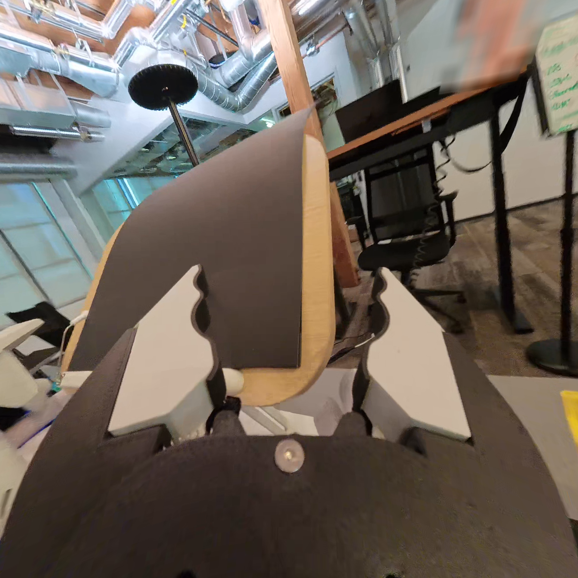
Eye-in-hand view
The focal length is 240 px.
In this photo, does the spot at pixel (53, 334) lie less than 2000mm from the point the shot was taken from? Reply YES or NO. YES
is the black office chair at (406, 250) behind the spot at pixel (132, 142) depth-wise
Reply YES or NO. NO
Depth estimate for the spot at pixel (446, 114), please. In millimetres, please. 1046mm
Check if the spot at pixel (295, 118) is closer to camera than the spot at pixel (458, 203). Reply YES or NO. YES
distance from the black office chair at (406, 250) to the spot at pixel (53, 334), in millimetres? 1785mm
